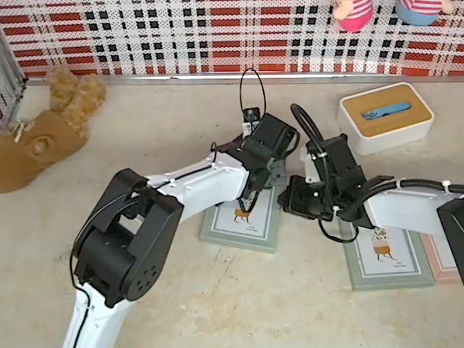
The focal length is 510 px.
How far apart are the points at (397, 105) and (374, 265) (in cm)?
36.8
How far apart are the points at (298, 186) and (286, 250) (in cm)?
13.7
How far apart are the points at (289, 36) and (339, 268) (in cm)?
56.0
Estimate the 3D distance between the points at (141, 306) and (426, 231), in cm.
51.7
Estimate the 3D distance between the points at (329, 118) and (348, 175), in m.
0.37
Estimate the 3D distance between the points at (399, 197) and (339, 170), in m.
0.15
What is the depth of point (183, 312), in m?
0.88
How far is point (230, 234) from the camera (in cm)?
96.2
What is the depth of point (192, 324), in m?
0.87
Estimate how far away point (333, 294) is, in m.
0.91
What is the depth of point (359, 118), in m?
1.09
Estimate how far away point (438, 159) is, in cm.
108.8
